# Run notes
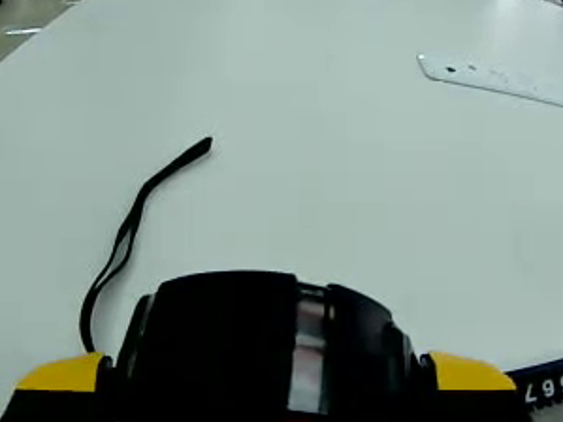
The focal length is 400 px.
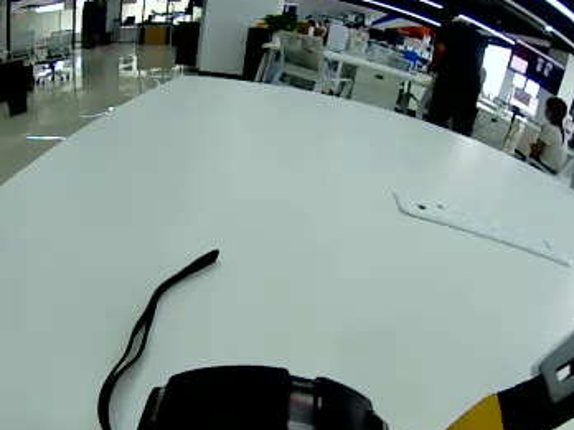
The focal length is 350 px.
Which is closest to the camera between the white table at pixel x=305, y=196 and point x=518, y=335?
point x=518, y=335
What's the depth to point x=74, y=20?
4.228 meters
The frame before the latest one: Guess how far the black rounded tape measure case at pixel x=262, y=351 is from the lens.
0.080 meters
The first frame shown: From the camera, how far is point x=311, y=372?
0.079 meters
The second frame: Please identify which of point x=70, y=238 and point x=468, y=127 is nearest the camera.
point x=70, y=238
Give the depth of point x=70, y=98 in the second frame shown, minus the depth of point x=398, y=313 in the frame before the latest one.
3.215 meters
